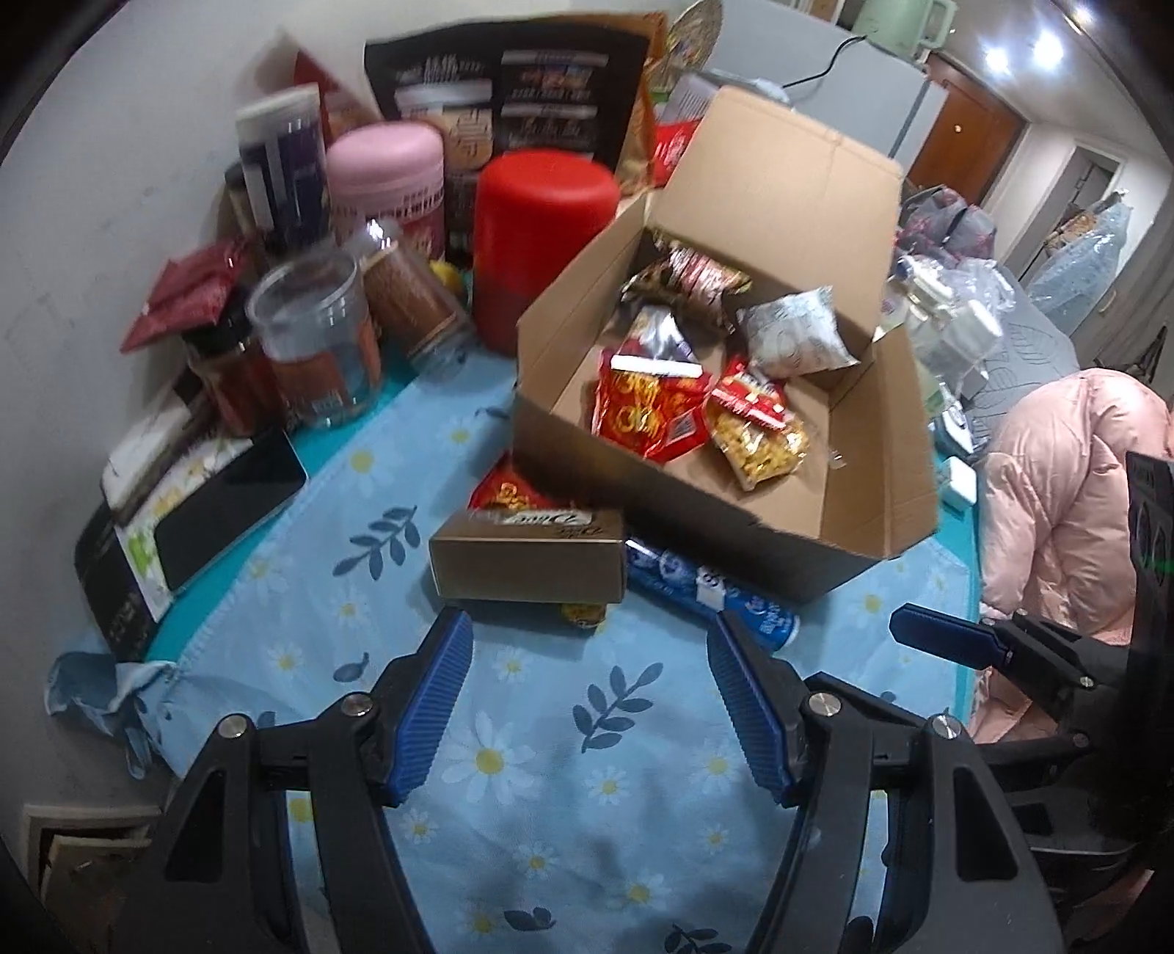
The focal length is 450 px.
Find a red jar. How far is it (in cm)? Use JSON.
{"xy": [544, 203], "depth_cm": 23.5}
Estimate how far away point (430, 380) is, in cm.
32.3
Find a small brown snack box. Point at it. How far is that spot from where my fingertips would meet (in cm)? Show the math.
Where the fingertips would meet: pixel (585, 614), depth: about 13.1 cm
Small brown snack box: pixel (486, 555), depth: about 22.1 cm
Ahead = object depth - fingertip depth = 22.1 - 13.1 = 9.0 cm
Right of the fingertips: about -5.0 cm
Down from the fingertips: about -0.5 cm
Distance = sqrt(ahead^2 + right^2 + down^2) = sqrt(9.0^2 + (-5.0)^2 + (-0.5)^2) = 10.3 cm
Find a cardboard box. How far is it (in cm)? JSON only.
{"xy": [768, 190], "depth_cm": 32.8}
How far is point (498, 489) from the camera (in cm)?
26.8
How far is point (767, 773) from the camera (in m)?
0.067
